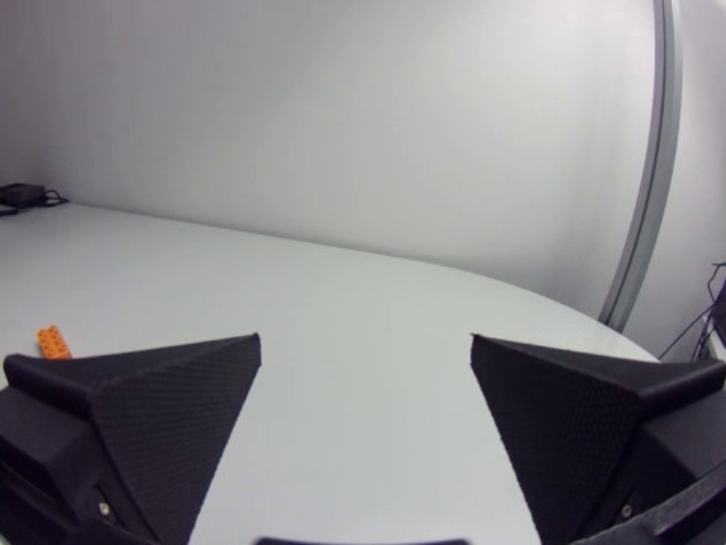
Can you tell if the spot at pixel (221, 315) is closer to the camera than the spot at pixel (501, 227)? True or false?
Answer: True.
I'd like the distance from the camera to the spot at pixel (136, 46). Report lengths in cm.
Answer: 61.6 cm.
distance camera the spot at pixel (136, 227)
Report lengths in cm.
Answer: 69.3 cm.
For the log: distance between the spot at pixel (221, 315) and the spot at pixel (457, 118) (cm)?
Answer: 61.0 cm.
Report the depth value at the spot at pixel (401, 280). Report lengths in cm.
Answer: 65.9 cm.
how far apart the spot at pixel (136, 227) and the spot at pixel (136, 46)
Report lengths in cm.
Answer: 49.7 cm.
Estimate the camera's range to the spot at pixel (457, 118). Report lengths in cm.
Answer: 68.1 cm.
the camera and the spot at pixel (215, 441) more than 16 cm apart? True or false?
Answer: False.
